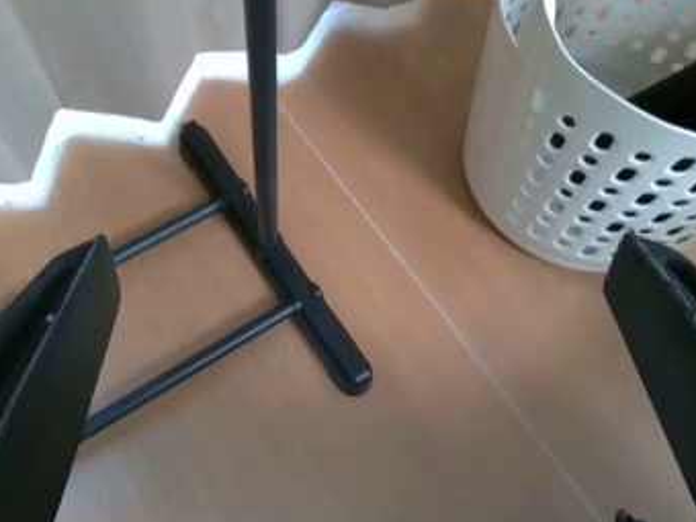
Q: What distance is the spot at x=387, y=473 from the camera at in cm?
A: 74.3 cm.
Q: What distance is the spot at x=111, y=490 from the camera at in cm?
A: 71.6 cm.
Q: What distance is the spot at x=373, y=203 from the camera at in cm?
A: 89.5 cm.
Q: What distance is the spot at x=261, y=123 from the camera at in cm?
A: 59.5 cm.
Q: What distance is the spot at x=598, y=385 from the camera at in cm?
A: 80.7 cm.
